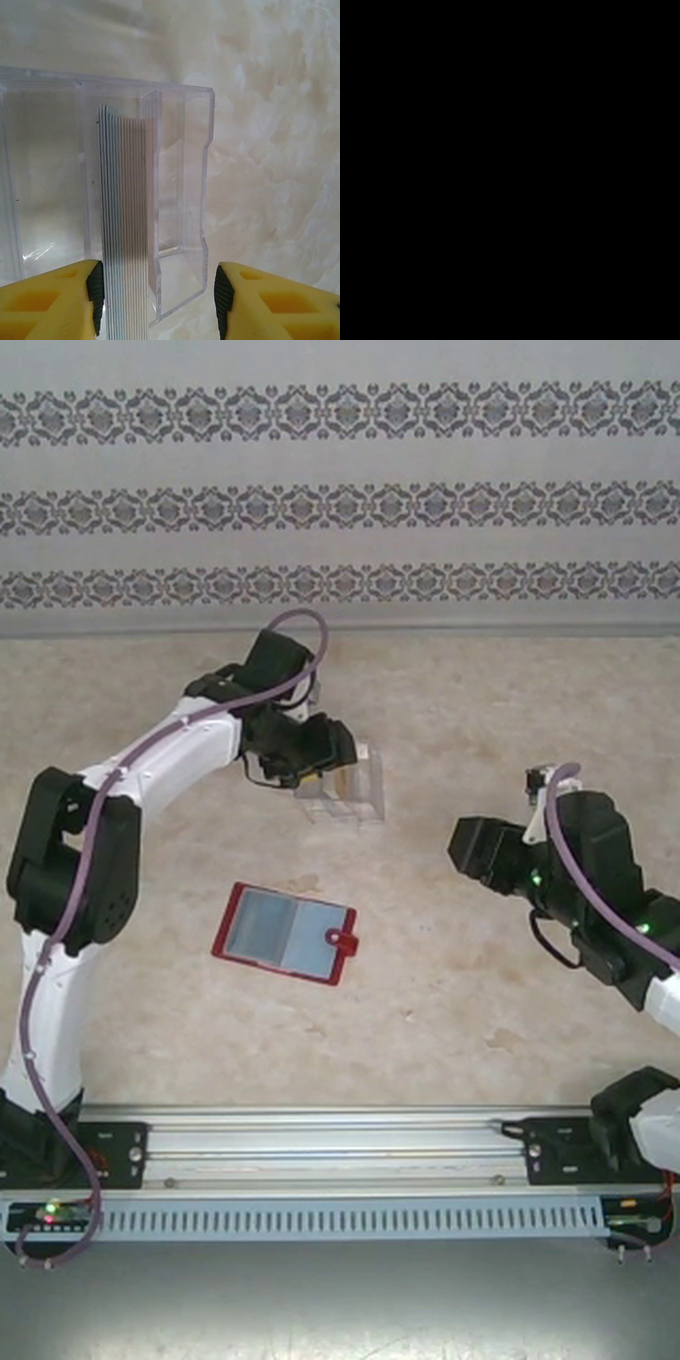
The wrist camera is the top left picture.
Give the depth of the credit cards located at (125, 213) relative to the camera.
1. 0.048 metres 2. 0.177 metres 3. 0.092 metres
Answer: 3. 0.092 metres
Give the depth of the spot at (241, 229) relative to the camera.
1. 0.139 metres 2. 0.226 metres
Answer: 2. 0.226 metres
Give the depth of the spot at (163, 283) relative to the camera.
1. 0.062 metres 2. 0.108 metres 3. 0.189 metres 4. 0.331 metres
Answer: 3. 0.189 metres
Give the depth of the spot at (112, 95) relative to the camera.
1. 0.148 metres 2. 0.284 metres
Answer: 1. 0.148 metres
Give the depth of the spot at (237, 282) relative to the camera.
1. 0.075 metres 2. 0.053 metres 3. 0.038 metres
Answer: 1. 0.075 metres
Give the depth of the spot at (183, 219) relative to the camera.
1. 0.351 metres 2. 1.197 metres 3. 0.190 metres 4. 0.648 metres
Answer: 3. 0.190 metres
